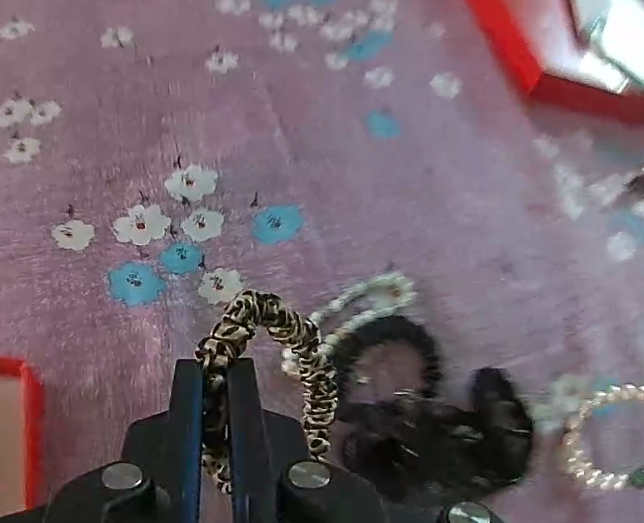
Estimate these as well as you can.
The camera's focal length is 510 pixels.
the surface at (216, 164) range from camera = 27 centimetres
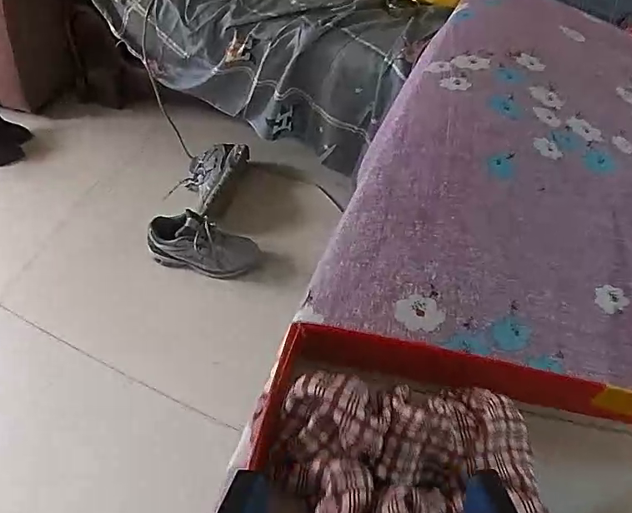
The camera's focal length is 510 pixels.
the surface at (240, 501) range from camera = 10 centimetres
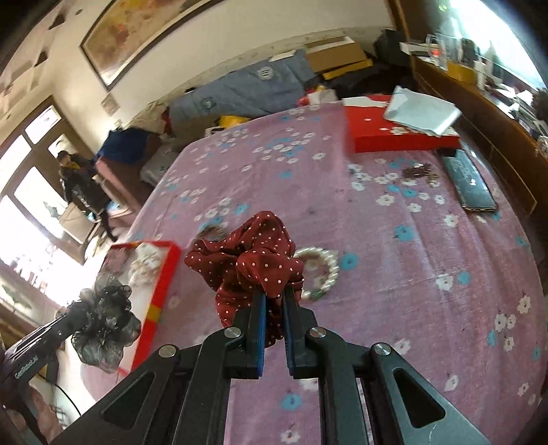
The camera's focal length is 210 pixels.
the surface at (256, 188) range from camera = 40 centimetres
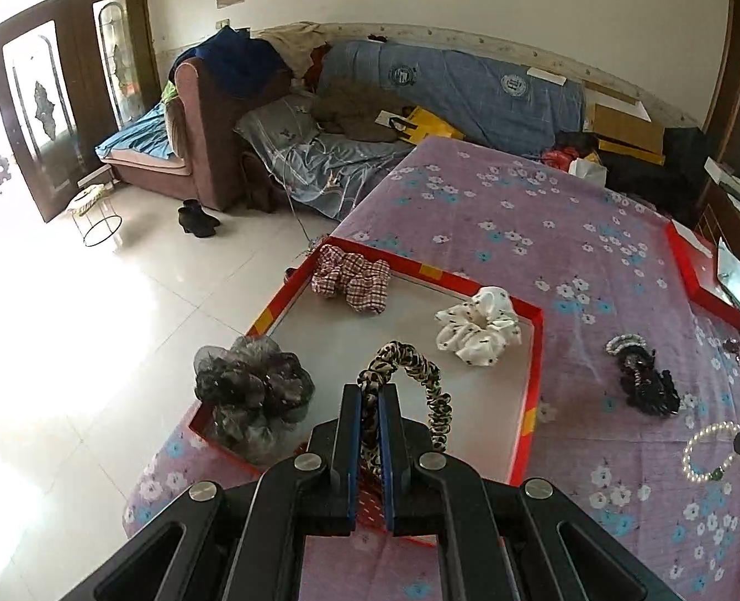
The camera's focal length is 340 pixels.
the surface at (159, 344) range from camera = 124 centimetres
